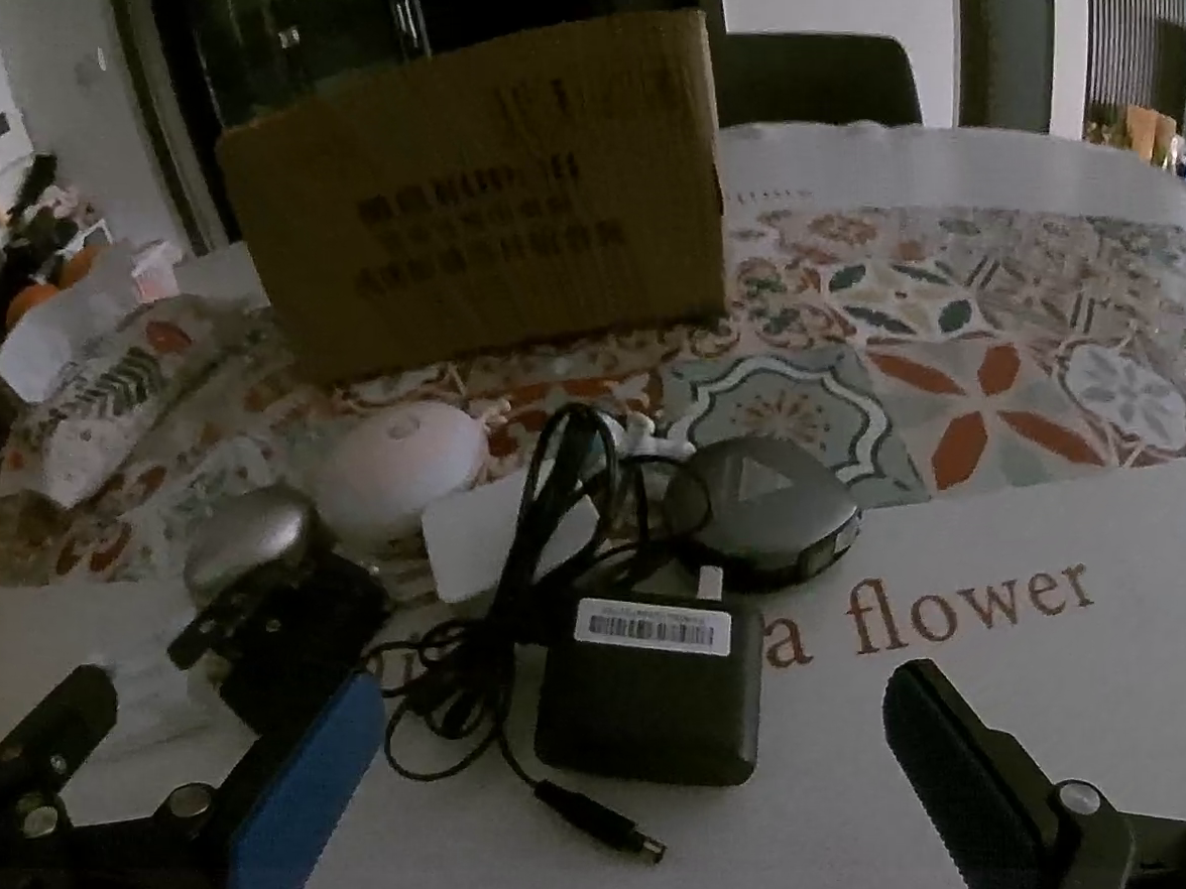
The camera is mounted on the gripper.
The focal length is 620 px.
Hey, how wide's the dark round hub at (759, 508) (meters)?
0.054 m
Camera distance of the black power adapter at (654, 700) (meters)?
0.135 m
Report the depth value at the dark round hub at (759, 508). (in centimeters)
17.5 cm
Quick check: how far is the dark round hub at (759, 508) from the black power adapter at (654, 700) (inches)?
2.6 in
